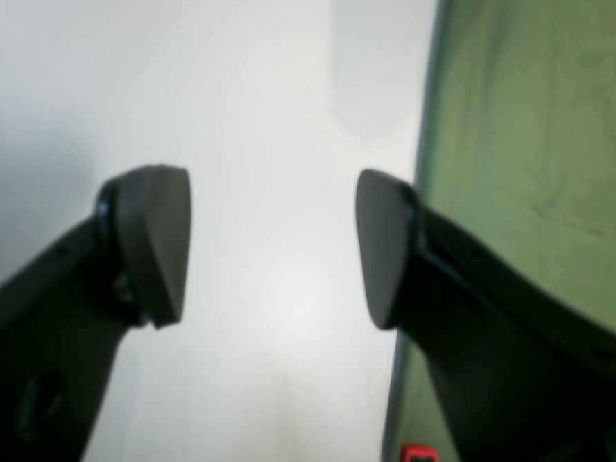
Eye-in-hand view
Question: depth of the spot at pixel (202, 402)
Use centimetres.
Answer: Approx. 20.6 cm

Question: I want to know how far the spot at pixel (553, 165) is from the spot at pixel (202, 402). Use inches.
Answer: Approx. 14.1 in

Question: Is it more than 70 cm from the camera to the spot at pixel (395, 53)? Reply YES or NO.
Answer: NO

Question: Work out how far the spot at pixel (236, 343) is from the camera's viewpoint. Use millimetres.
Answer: Approx. 218 mm

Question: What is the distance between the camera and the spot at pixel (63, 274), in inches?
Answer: Approx. 2.6 in

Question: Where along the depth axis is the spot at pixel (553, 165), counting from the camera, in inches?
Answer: Approx. 14.5 in

